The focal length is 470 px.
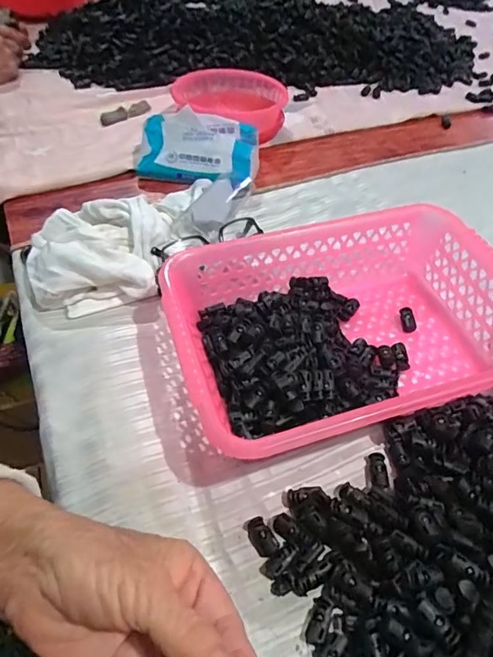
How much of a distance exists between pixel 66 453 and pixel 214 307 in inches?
7.33

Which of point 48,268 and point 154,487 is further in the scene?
point 48,268

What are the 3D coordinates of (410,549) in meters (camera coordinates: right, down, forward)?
(0.111, 0.150, 0.311)

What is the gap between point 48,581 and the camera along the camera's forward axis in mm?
204

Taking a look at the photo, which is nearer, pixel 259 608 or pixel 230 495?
pixel 259 608

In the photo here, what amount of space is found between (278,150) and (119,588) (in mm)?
666

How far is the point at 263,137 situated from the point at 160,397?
48.8 cm

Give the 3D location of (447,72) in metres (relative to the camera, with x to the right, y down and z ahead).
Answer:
(0.390, -0.497, 0.916)

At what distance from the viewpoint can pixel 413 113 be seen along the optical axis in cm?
85.7

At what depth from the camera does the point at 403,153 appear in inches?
28.75

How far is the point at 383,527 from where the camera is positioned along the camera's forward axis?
0.33 meters

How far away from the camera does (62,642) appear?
8.19 inches

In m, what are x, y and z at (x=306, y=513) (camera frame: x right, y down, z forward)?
(0.043, 0.131, 0.328)

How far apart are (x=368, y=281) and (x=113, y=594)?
0.39 m

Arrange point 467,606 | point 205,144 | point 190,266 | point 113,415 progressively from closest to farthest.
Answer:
point 467,606 → point 113,415 → point 190,266 → point 205,144

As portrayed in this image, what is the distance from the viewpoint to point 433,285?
492mm

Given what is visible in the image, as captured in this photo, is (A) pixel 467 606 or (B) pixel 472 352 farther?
(B) pixel 472 352

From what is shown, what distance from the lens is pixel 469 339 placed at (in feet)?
1.48

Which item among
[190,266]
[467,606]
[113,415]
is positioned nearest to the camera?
[467,606]

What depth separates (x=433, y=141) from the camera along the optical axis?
2.468 feet

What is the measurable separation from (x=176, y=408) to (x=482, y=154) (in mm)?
623

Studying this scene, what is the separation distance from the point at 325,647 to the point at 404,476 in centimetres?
13.0

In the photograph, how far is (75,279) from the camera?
1.508ft
